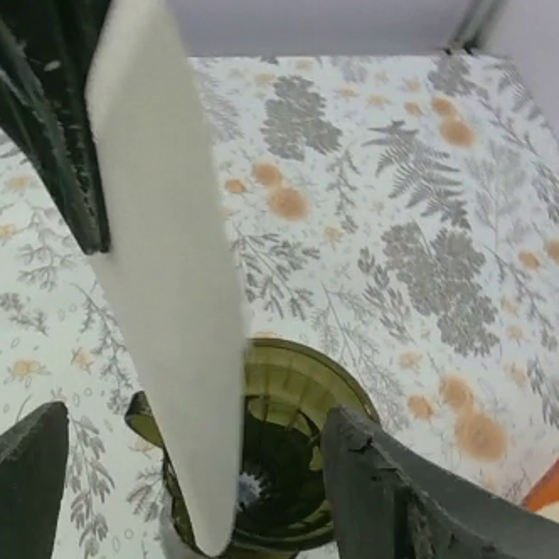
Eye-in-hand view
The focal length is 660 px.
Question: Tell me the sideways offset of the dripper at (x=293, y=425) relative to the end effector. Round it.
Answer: right 5 centimetres

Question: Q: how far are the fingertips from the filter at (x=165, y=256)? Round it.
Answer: 5 centimetres

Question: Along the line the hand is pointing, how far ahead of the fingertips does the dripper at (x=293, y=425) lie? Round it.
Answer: 11 centimetres

